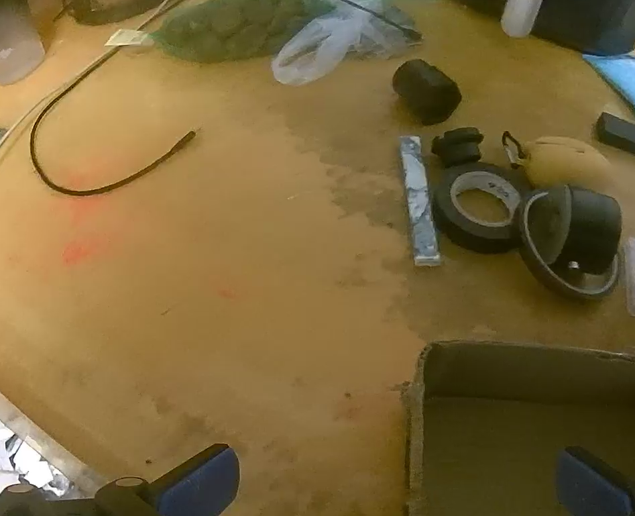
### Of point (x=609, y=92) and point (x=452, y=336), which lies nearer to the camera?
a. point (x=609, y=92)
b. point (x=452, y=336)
b

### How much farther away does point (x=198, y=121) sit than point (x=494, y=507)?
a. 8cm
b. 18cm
b

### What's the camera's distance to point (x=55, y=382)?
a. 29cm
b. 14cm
a

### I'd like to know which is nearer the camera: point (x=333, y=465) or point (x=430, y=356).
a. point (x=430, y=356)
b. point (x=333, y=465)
a

